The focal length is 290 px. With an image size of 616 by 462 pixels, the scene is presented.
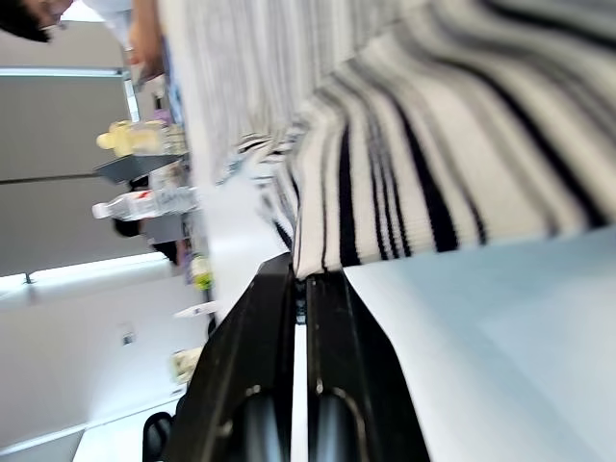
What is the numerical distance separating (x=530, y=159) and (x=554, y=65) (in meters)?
0.024

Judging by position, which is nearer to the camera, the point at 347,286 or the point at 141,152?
the point at 347,286

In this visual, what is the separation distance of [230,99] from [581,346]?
0.942ft

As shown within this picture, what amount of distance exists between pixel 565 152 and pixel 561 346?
49 mm

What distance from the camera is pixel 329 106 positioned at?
0.108 meters

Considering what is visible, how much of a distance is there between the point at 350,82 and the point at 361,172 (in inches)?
1.58

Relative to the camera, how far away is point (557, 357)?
0.253 ft

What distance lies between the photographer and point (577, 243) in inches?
2.68

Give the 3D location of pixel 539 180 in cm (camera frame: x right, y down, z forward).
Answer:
(5.4, -1.6, 6.9)

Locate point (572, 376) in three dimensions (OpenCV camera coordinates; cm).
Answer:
(6.8, 3.4, 7.5)

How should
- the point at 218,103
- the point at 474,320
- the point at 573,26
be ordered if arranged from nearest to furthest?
the point at 573,26 < the point at 474,320 < the point at 218,103

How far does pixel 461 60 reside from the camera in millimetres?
82

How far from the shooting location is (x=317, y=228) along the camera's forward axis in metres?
0.085

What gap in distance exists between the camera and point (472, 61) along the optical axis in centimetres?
8.1

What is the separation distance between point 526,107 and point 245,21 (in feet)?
0.637

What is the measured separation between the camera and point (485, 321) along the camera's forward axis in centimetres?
9.1

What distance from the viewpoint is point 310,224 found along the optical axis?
0.285 ft

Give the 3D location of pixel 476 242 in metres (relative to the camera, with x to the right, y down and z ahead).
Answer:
(0.041, -0.001, 0.072)

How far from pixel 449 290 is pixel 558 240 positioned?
0.034m

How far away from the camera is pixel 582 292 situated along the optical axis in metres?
0.070

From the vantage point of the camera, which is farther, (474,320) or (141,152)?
(141,152)

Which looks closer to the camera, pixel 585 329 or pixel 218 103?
pixel 585 329

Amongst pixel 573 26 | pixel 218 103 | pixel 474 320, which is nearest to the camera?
pixel 573 26
